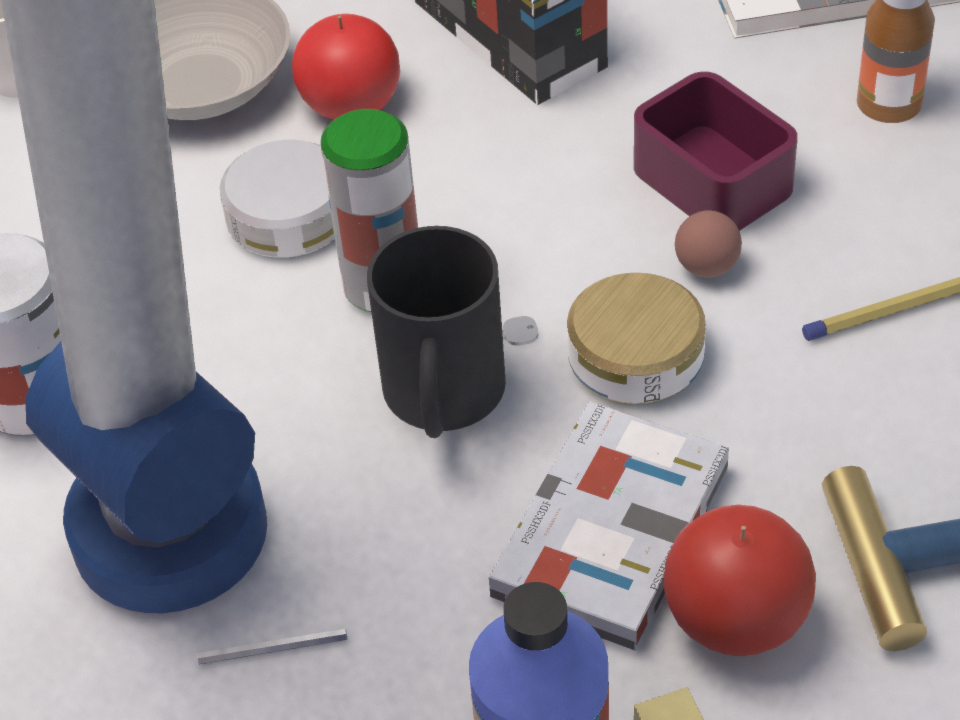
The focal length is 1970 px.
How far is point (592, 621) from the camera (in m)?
1.090
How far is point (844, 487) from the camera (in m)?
1.128
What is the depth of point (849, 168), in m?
1.336
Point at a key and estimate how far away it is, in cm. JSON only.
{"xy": [520, 330], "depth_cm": 125.0}
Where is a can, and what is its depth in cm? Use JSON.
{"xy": [278, 199], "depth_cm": 129.5}
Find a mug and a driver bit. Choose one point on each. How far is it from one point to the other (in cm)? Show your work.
Mug: at (442, 348), depth ≈ 114.7 cm
Driver bit: at (271, 646), depth ≈ 110.1 cm
Difference in the image plane ≈ 19.1 cm
Depth difference = 114.7 - 110.1 = 4.6 cm
Distance = sqrt(difference in the image plane^2 + depth difference^2) = sqrt(19.1^2 + 4.6^2) = 19.6 cm
